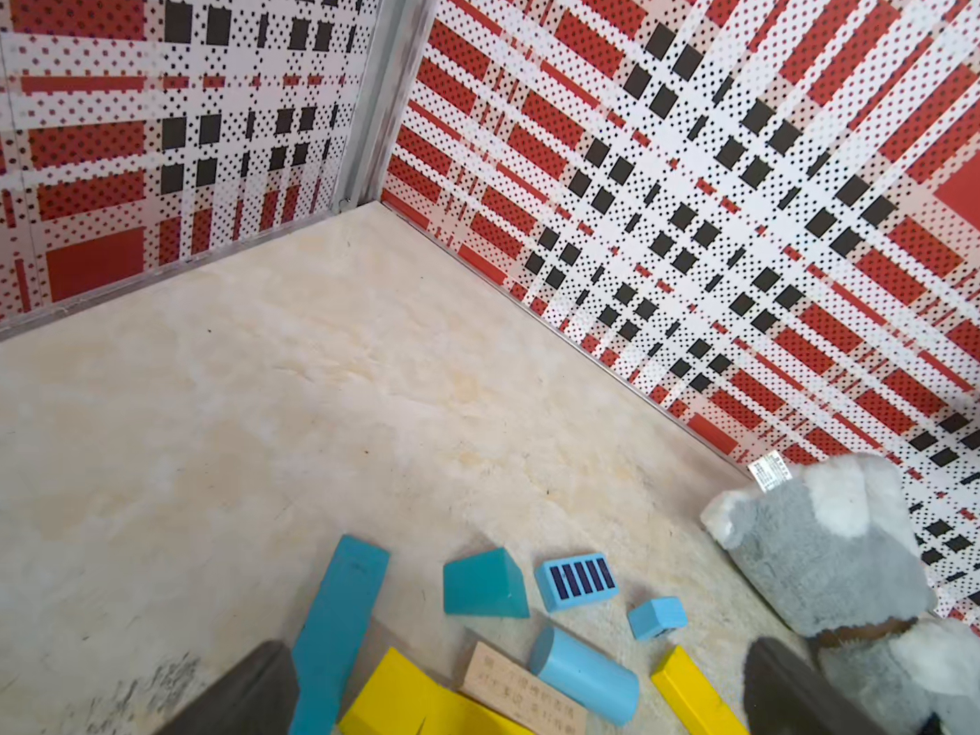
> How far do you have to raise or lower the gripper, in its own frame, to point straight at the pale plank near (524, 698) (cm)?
It's 16.4 cm down in the gripper's frame.
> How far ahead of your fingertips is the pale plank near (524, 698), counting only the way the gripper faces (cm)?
9.7 cm or so.
